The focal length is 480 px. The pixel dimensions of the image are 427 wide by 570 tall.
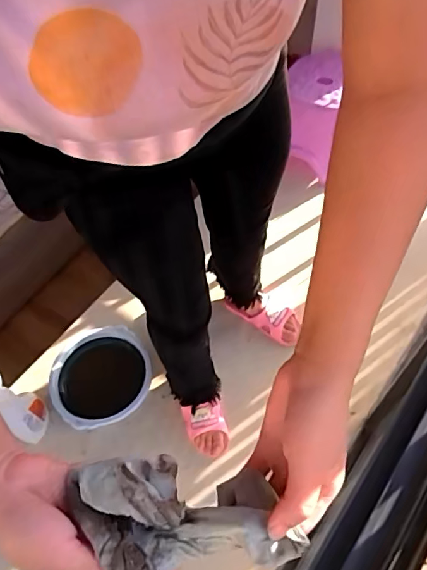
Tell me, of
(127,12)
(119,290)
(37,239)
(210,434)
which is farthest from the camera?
(37,239)

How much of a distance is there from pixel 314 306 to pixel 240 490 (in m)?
0.14

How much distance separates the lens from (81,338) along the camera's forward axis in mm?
1189

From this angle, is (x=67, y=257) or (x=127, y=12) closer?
(x=127, y=12)

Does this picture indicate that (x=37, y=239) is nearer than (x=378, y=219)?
No

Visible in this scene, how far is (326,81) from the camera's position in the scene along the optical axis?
135.7 centimetres

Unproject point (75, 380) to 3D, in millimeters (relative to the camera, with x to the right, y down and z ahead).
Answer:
(-324, 224, 1128)

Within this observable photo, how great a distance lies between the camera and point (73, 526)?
1.010 ft

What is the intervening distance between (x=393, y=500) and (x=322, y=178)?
113.3 cm

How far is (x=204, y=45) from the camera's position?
0.28 metres

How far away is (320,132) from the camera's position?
139.4cm

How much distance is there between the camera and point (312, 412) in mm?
302

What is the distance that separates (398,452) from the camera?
0.46 m

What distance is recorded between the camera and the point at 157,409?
113.5 centimetres

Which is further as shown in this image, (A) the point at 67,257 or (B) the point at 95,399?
(A) the point at 67,257

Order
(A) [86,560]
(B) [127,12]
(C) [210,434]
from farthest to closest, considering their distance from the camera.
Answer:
(C) [210,434]
(A) [86,560]
(B) [127,12]

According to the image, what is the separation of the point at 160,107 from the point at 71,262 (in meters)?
1.80

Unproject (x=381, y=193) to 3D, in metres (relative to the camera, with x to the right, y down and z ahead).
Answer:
(0.107, -0.058, 0.308)

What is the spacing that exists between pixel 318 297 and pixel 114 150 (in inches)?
10.48

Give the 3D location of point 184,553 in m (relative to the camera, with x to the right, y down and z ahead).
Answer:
(-0.020, 0.180, 0.320)

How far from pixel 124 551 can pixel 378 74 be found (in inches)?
13.18

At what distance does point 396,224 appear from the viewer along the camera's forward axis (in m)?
0.31

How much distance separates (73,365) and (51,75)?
962mm
